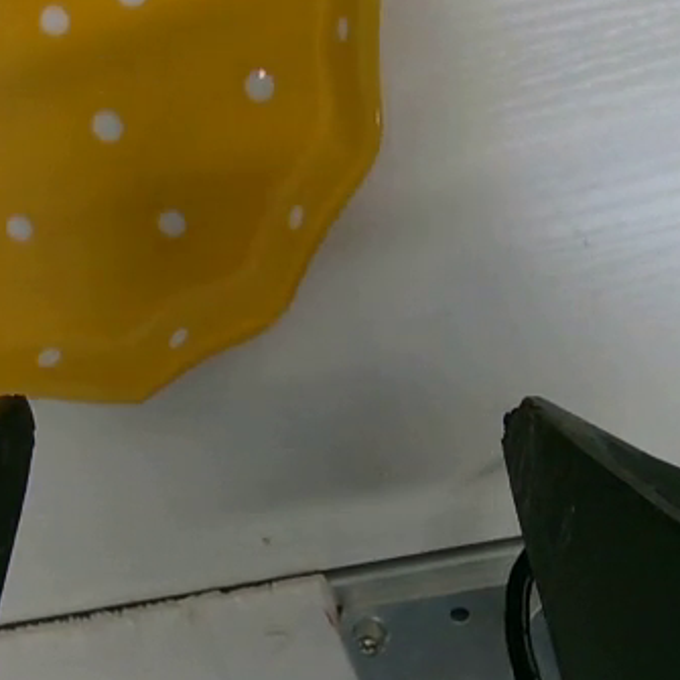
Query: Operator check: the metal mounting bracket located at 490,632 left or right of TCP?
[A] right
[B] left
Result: A
